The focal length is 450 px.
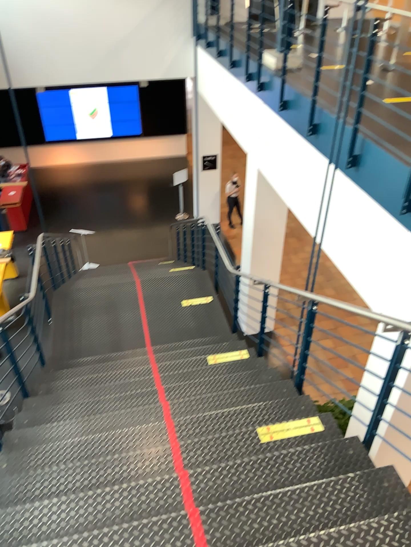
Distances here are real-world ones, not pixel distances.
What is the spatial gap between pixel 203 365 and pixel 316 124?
2.70m

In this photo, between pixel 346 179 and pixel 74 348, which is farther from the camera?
pixel 74 348

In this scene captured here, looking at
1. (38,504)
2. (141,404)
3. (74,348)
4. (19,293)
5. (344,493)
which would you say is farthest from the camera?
(74,348)

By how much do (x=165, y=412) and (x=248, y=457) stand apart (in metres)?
0.53

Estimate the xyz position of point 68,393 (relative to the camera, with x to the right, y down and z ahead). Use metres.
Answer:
(-1.16, 1.07, 3.86)

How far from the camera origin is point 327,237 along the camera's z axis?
480cm

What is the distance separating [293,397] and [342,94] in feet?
6.79

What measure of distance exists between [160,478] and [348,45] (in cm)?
252

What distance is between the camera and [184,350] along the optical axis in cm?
488

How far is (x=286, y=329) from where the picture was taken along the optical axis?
4.07m

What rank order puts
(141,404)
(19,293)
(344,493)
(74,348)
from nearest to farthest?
(344,493) → (141,404) → (19,293) → (74,348)

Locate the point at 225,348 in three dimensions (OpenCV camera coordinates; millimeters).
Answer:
(212, 851, 4773)

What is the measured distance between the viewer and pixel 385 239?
3.81 metres

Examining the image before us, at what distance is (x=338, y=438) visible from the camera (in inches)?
104

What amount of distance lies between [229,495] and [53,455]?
1.25 meters

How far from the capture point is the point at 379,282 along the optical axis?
12.9 ft

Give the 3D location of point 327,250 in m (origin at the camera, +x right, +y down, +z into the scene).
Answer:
(1.30, -0.19, 4.80)

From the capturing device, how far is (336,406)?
287cm

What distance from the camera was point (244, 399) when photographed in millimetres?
3369

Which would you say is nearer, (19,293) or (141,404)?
(141,404)

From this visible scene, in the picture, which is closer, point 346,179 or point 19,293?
point 19,293

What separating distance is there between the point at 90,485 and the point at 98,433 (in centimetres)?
63

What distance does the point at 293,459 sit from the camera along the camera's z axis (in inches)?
97.0
